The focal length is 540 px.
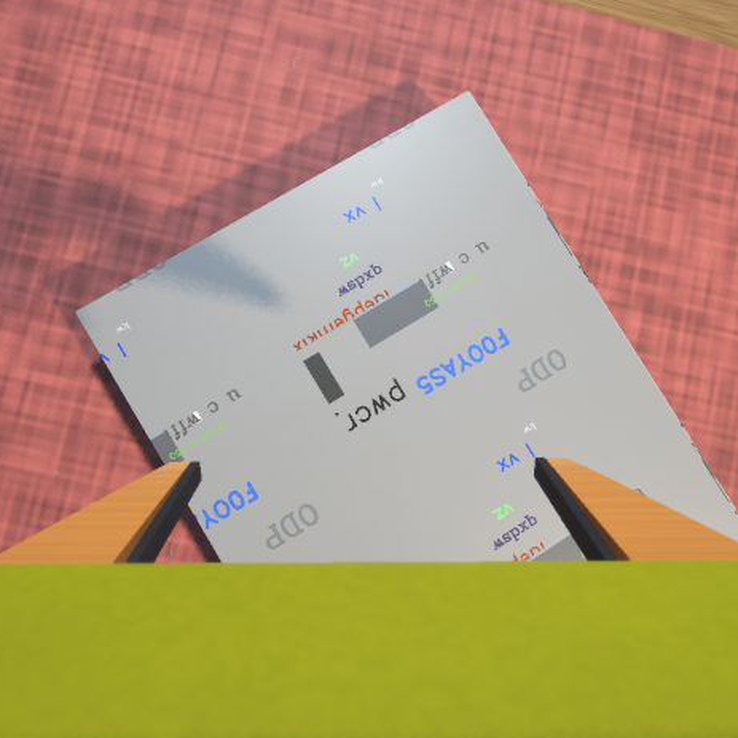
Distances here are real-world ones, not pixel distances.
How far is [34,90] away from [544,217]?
6.82 inches

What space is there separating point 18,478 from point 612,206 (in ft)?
0.714

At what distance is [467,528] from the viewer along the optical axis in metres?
0.158

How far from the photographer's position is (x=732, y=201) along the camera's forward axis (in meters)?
0.197

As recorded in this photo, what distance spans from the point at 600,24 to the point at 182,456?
207 millimetres

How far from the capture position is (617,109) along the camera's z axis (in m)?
0.197

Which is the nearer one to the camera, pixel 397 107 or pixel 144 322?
pixel 144 322

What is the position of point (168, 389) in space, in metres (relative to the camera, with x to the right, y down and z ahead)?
(-0.058, 0.006, 0.154)

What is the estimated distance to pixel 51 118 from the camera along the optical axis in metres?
0.178

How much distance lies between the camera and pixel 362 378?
160mm

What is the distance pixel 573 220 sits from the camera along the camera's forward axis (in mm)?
191

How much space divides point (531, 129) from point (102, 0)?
6.08 inches

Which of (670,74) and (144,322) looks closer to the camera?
(144,322)

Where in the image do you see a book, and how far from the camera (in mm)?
(394, 365), 161 mm

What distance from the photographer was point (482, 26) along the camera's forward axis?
0.641ft

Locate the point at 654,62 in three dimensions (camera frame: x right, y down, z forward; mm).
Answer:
(102, -109, 200)

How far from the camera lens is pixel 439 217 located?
0.167 metres
